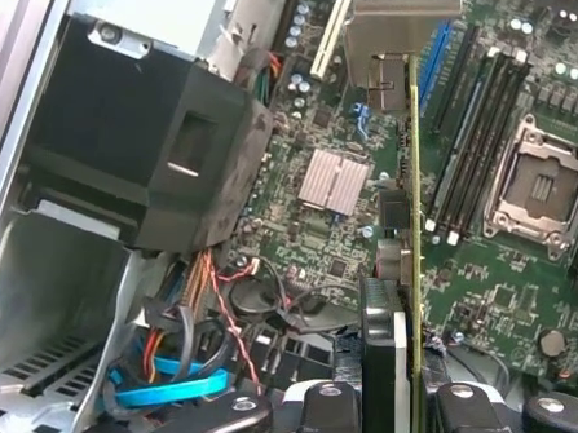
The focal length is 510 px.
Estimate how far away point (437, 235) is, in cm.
39.6
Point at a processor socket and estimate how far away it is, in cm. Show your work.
Pixel: (542, 184)
Edge pixels: (524, 237), (560, 138)
Apparent span = √((560 - 524)² + (237 - 138)²) = 105 px
Actual span ≈ 8.3 cm
Depth = focal length · actual span / apparent span = 510 · 8.3 / 105 = 40.3 cm
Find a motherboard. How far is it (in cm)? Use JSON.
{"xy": [554, 98], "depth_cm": 40.1}
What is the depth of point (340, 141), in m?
0.40
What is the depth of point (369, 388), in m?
0.12
